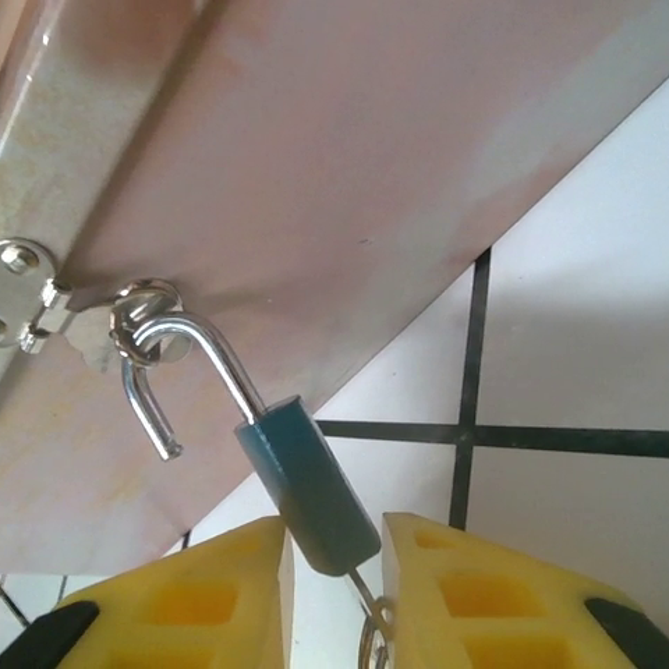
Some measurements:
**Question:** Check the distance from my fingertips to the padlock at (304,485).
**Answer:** 1.5 cm away.

